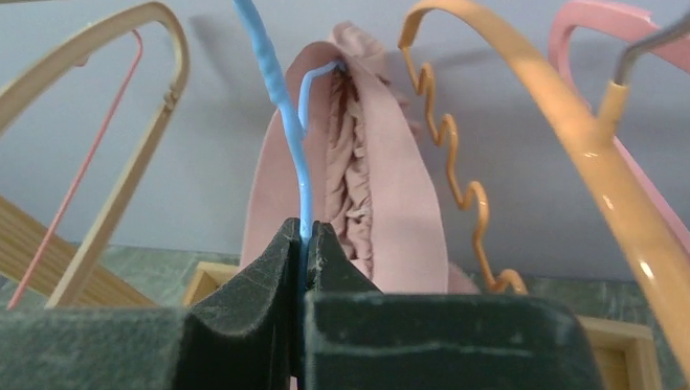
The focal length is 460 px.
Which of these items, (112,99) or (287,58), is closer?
(287,58)

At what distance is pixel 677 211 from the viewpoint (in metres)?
0.491

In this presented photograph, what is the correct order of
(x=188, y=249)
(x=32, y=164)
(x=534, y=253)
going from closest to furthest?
(x=534, y=253), (x=32, y=164), (x=188, y=249)

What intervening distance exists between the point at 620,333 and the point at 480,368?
1.905ft

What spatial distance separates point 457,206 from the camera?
545 mm

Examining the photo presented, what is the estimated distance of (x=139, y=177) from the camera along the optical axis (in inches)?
13.74

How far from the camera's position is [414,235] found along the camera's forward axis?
208mm

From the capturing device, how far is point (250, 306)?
0.257 ft

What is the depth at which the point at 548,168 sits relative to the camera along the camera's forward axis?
0.472 metres

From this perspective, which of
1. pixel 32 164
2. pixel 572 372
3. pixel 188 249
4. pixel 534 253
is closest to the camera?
pixel 572 372

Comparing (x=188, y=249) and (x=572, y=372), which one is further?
(x=188, y=249)

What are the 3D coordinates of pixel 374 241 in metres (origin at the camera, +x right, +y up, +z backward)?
(0.013, -0.021, -0.215)

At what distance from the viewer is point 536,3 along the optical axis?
340mm

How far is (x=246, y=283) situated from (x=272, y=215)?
0.481 feet

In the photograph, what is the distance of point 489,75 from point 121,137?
438mm

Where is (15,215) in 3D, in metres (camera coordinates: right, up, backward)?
(-0.262, -0.017, -0.348)

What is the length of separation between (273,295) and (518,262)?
58.3 cm

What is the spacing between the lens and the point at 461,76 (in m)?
0.404

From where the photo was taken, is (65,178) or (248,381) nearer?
(248,381)

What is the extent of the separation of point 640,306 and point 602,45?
380 millimetres

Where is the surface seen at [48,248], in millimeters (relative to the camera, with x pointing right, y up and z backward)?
(-254, -46, -379)

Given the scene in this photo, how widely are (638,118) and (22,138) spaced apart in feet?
2.388

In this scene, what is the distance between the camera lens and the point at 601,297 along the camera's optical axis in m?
0.591
